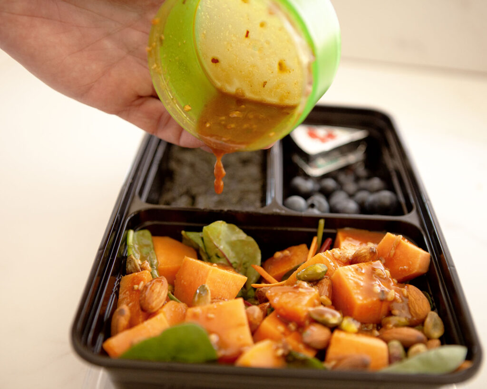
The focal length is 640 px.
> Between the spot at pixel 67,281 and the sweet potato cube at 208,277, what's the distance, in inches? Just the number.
3.6
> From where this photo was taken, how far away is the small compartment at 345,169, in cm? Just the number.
43.1
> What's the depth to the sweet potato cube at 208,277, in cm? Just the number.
30.1
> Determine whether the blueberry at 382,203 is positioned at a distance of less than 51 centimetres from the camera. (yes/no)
Yes.
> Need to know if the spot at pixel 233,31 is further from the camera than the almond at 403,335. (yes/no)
Yes.
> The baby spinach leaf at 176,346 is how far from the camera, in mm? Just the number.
260
